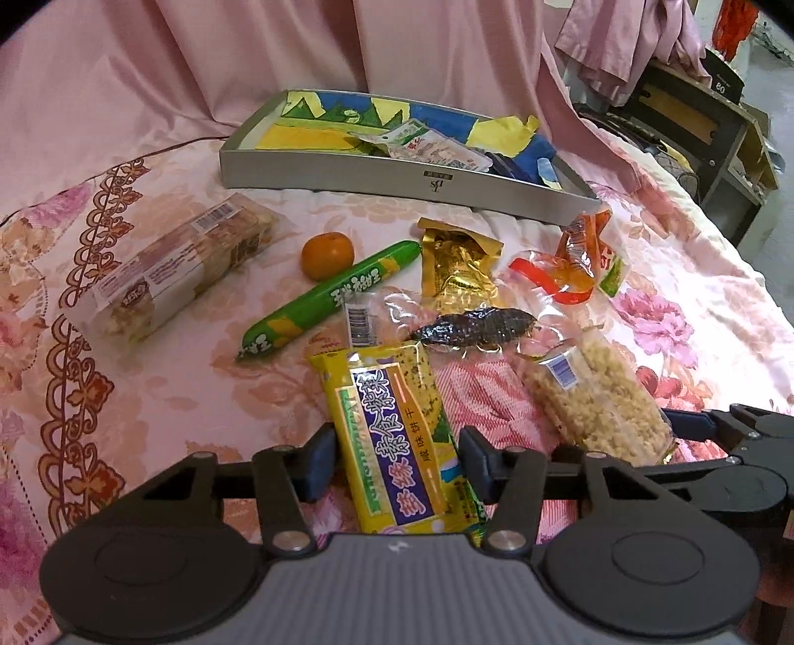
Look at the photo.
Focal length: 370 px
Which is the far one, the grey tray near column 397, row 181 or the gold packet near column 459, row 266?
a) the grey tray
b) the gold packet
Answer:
a
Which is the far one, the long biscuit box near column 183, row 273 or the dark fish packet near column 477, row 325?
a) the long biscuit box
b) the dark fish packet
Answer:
b
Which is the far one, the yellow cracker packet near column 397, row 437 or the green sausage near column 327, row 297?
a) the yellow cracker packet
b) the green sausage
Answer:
b
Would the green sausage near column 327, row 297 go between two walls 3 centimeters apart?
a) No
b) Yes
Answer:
b
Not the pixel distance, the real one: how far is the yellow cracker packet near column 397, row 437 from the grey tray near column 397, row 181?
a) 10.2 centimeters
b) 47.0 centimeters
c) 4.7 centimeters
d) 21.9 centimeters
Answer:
d
